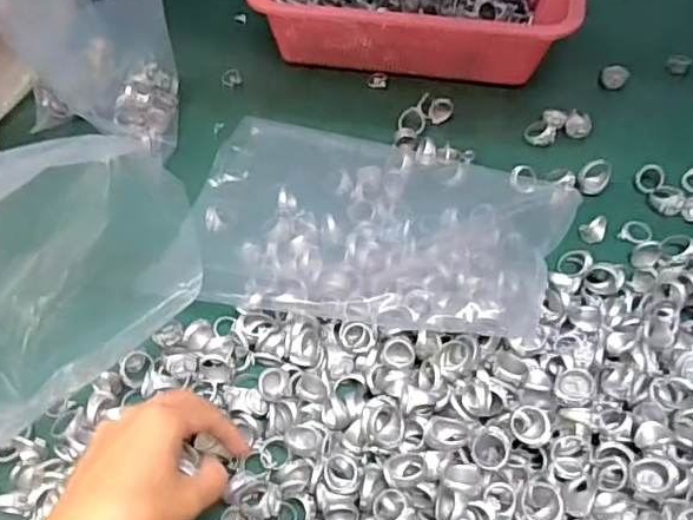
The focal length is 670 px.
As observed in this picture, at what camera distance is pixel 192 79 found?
0.68m

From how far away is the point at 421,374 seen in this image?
0.45 m

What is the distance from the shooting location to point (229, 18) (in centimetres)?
75.9

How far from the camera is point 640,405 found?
17.59 inches

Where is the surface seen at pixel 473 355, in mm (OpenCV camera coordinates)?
(84, 65, 453)

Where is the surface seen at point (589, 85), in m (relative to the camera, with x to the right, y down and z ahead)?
(0.236, -0.166, 0.706)

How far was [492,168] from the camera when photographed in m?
0.62

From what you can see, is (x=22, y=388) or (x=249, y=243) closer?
(x=22, y=388)

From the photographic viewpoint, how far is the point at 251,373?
0.48 m

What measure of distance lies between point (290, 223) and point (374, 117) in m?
0.18

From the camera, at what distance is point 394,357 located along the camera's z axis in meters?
0.47

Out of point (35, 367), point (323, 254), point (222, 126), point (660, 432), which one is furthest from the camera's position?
point (222, 126)

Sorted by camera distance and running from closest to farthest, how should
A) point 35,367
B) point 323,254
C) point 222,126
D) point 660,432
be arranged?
point 660,432
point 35,367
point 323,254
point 222,126

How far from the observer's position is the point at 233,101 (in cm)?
67.7

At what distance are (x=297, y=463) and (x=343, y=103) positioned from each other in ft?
1.31

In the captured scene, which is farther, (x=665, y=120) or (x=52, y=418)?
(x=665, y=120)

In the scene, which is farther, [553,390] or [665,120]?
[665,120]

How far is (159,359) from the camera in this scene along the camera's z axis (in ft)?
1.56

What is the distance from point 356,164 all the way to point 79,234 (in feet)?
0.82

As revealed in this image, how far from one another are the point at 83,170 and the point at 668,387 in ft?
1.35

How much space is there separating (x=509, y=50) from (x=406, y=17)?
0.331ft

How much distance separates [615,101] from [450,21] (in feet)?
0.59

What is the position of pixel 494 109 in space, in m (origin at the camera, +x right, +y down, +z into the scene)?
(0.140, -0.141, 0.682)
